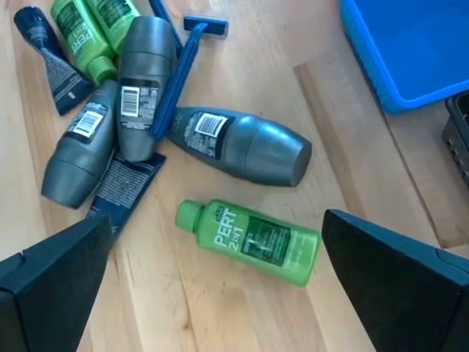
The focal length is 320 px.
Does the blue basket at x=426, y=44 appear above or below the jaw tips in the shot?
above
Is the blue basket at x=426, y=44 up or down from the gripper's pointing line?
up
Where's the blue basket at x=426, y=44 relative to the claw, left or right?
right
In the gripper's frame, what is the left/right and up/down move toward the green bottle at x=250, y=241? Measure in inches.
1.0 inches to the right; 2.3 inches down
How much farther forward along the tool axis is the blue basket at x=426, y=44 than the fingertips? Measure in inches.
around 5.6 inches
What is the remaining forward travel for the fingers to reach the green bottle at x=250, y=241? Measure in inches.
around 3.4 inches
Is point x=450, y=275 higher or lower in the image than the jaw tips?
lower
